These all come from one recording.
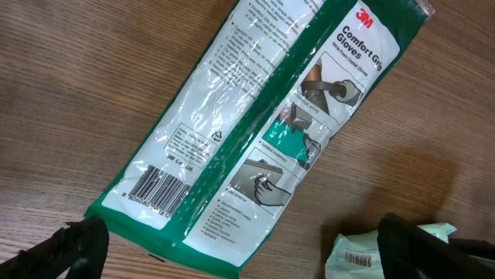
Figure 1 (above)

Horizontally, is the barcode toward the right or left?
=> left
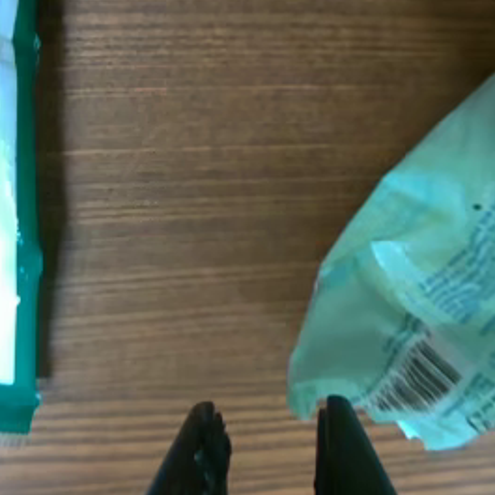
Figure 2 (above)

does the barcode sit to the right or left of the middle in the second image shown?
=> right
